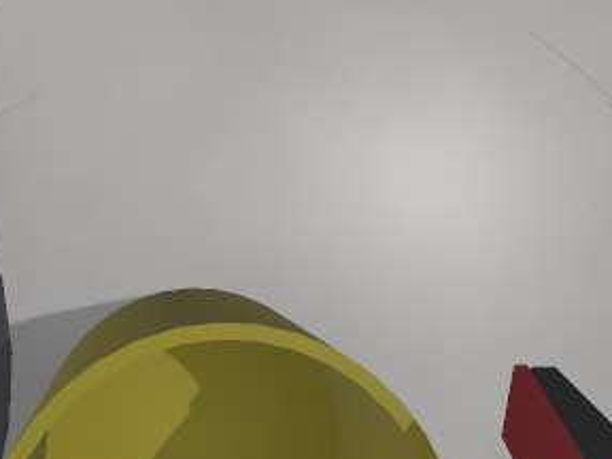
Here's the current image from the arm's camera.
The depth of pixel (192, 196) is 22 cm.
Pixel (336, 421) appears at a camera distance of 22 cm.
Measured from the camera, pixel (383, 1) is 23 cm away.
Taking depth into account, pixel (258, 298) and pixel (336, 421) are 4 cm apart.
The depth of pixel (258, 298) is 22 cm.
